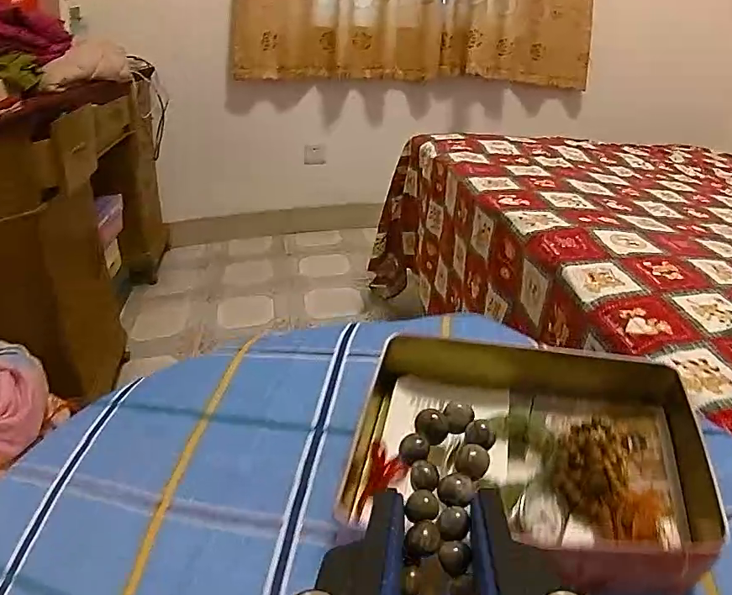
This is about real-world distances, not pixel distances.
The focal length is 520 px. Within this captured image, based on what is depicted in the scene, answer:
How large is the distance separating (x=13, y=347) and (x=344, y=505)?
1081mm

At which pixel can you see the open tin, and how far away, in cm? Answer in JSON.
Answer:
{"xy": [695, 455], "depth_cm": 24.6}

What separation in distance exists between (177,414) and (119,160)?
5.079 ft

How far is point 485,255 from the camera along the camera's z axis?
32.99 inches

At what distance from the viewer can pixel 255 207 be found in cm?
220.1

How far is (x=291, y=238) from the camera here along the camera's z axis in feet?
7.216

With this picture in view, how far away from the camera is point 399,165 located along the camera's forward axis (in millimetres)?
1391

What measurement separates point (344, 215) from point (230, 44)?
905 millimetres

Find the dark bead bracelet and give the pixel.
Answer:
(440, 539)

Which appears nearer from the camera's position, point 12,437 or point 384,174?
point 12,437

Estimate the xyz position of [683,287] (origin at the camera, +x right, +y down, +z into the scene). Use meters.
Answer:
(0.367, -0.022, 0.524)

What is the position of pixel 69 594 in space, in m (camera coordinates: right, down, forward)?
(-0.167, 0.149, 0.211)

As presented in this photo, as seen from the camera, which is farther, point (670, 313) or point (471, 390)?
point (670, 313)

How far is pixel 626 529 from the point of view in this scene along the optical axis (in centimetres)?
22.9

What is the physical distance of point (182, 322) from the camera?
63.82 inches

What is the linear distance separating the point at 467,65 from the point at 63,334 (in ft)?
5.588

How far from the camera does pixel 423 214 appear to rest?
1219 millimetres

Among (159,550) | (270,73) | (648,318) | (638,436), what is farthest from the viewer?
(270,73)

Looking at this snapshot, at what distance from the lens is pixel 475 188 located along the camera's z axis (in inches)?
34.75
